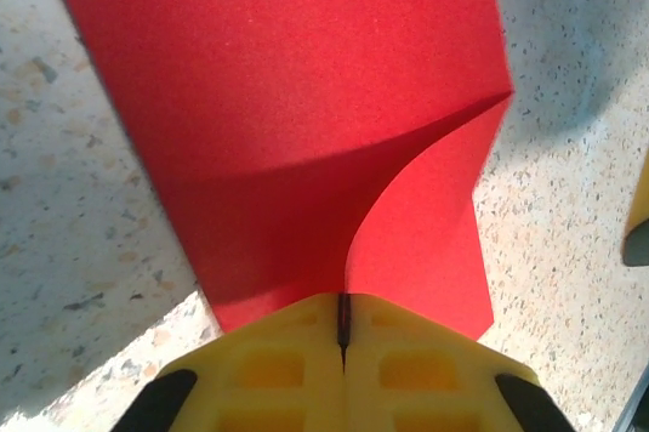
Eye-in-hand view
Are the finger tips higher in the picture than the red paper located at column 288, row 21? no
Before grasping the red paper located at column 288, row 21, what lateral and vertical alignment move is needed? 1.4cm left; 4.9cm up
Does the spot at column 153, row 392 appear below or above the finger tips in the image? below
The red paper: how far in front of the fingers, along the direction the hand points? 4.3cm
